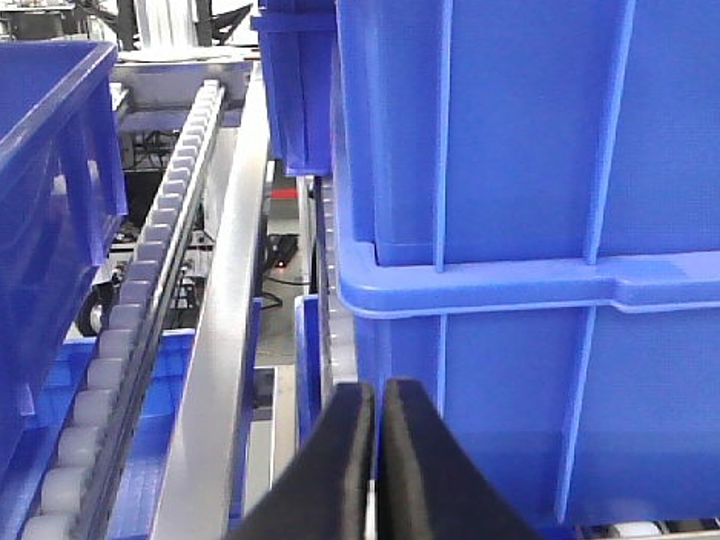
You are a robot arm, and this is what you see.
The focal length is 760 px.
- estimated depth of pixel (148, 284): 0.62 m.
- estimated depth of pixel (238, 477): 0.43 m.
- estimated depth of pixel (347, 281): 0.32 m.
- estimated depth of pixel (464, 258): 0.33 m.
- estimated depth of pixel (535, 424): 0.38 m.
